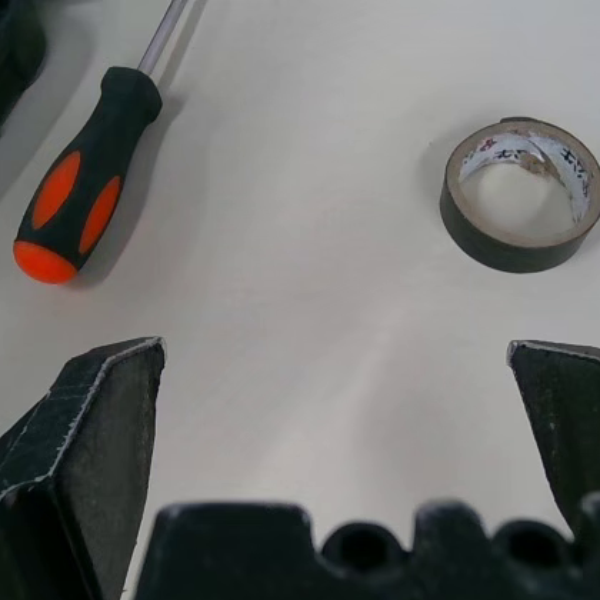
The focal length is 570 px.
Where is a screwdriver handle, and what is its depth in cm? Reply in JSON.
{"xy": [72, 207], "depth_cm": 19.7}
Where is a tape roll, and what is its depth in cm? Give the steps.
Location: (542, 149)
Opposite edges: (454, 150), (585, 238)
Size in the image = √((585 - 454)² + (238 - 150)²) = 158 px
True size ≈ 5.2 cm
Depth = focal length · true size / size in the image = 570 · 5.2 / 158 = 18.8 cm
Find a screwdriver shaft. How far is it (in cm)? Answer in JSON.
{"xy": [160, 39], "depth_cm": 24.2}
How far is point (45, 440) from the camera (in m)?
0.063
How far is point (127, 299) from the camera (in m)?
0.206
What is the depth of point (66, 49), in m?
0.246
